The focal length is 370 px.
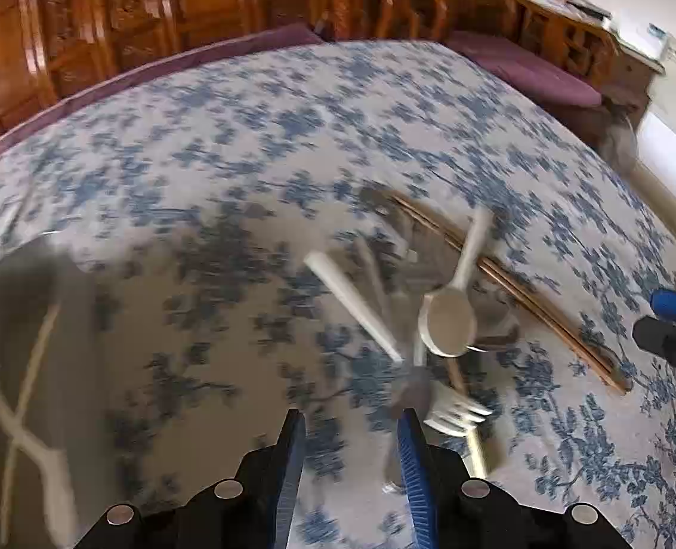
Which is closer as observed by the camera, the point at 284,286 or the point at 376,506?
the point at 376,506

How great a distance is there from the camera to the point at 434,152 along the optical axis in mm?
328

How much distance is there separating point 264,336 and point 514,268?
177mm

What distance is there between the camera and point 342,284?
0.224 metres

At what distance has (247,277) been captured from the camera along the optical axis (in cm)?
23.3

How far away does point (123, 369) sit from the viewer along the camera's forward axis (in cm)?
19.0

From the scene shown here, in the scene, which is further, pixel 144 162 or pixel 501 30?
pixel 501 30

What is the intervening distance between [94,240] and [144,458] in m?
0.191

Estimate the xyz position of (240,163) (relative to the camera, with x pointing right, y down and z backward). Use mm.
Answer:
(-87, -101, -312)

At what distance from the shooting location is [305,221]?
264 mm

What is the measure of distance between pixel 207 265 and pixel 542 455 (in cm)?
23.9

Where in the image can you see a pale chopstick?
[28, 394]

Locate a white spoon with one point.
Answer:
(36, 447)

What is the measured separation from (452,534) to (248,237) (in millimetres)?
229

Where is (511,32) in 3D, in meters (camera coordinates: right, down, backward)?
(0.669, -1.015, -1.129)

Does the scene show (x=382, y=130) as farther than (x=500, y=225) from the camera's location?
Yes

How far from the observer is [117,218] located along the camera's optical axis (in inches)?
10.75

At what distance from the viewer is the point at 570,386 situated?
0.185m

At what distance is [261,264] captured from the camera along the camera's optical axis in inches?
9.42
